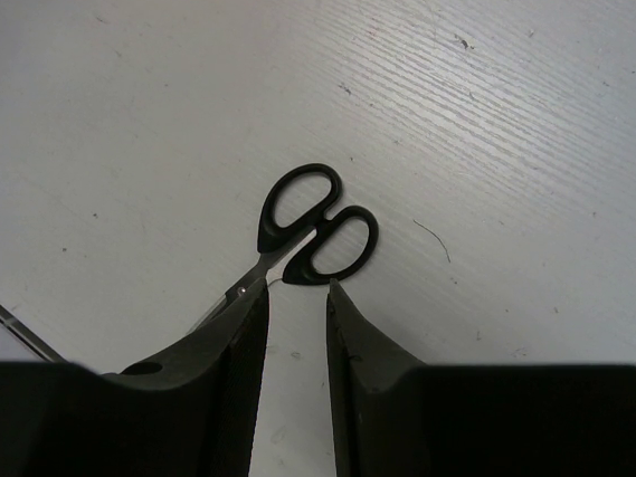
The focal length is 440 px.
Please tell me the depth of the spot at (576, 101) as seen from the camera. Around 8.0 in.
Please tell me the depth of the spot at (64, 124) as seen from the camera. Around 11.0 in.
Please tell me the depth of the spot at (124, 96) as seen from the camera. Around 10.5 in.
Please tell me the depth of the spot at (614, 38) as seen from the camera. Around 7.8 in.
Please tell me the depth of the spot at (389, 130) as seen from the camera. Around 9.0 in.
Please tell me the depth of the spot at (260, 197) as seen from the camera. Around 9.8 in.
